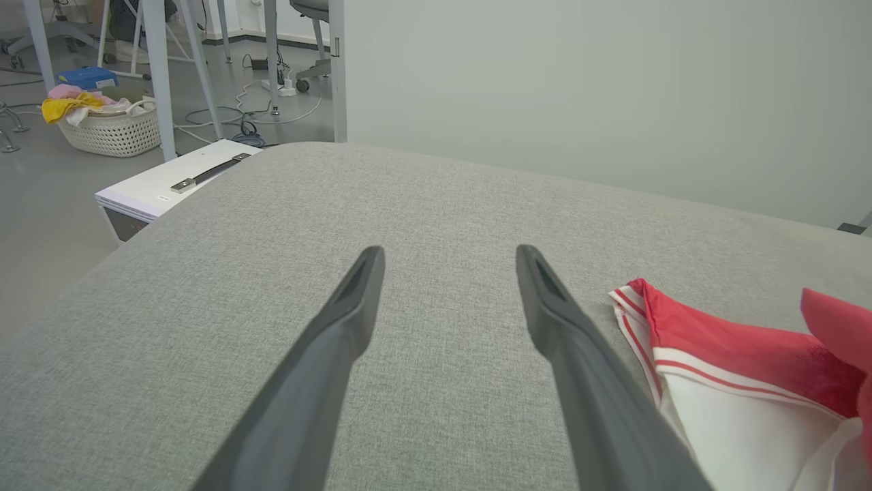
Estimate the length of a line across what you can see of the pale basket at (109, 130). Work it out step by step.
Physical span ≈ 13.4 cm
Edges: (106, 115), (116, 156)
Span in pixels = √((116 − 106)² + (156 − 115)²) = 42 px
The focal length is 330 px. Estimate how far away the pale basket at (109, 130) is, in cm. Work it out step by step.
Depth = focal length × physical span / span in pixels = 330 × 13.4 / 42 = 105.3 cm
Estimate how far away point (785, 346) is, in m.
0.244
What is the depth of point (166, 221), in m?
0.324
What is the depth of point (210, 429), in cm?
17.8
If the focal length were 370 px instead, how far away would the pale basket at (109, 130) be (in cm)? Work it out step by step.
Depth = focal length × physical span / span in pixels = 370 × 13.4 / 42 = 118.0 cm
